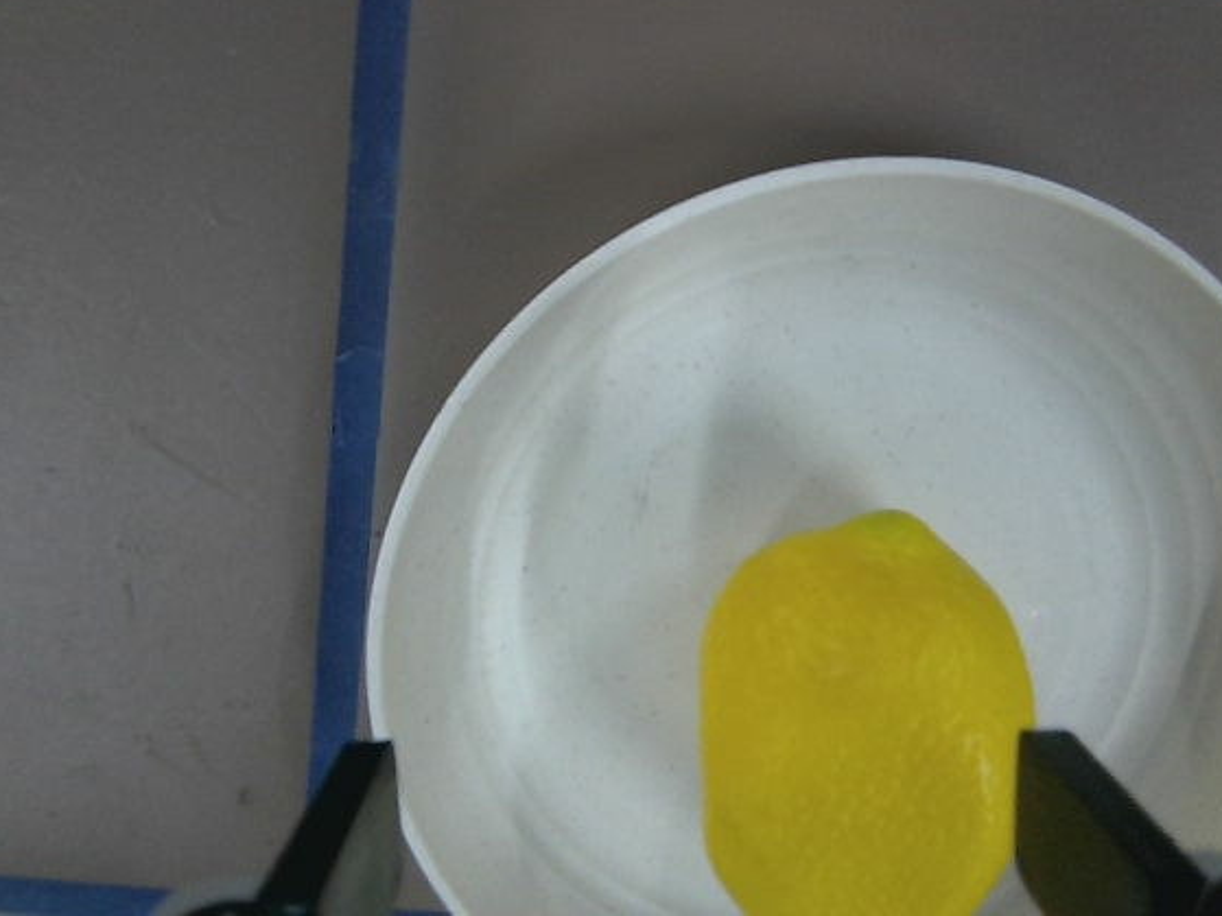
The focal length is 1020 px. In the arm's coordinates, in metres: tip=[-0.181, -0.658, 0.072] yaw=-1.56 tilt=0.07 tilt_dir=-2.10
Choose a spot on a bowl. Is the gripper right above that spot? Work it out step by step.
Bowl: pixel (962, 346)
Spot straight below the gripper: (662, 609)
Gap right in the image ≈ 0.065 m
Gap up in the image ≈ 0.056 m
Image right, in the arm's axes = (cos(yaw), sin(yaw)) = (cos(-1.56), sin(-1.56)) = (0.011, -1.000)
Image up, in the arm's axes = (-sin(yaw), cos(yaw)) = (1.000, 0.011)
Move = gap right · image right + gap up · image up = 0.065 · (0.011, -1.000) + 0.056 · (1.000, 0.011) = (0.057, -0.064) m
New position = tip + move = (-0.181, -0.658) + (0.057, -0.064) = (-0.124, -0.722) m
Distance to move = √(0.057² + (-0.064)²) = 0.086 m
Lined up (within 0.02 m)? 0.086 ≥ 0.02, so no
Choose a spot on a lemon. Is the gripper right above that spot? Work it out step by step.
Lemon: pixel (866, 674)
Spot straight below the gripper: (662, 609)
Gap right in the image ≈ 0.030 m
Gap up in the image ≈ 0.007 m, after correcting for the viewing angle (in raw pixels, the point is below the landing spot)
Image right, in the arm's axes = (cos(yaw), sin(yaw)) = (cos(-1.56), sin(-1.56)) = (0.011, -1.000)
Image up, in the arm's axes = (-sin(yaw), cos(yaw)) = (1.000, 0.011)
Move = gap right · image right + gap up · image up = 0.030 · (0.011, -1.000) + 0.007 · (1.000, 0.011) = (0.007, -0.030) m
New position = tip + move = (-0.181, -0.658) + (0.007, -0.030) = (-0.174, -0.688) m
Distance to move = √(0.007² + (-0.030)²) = 0.031 m
Lined up (within 0.02 m)? 0.031 ≥ 0.02, so no
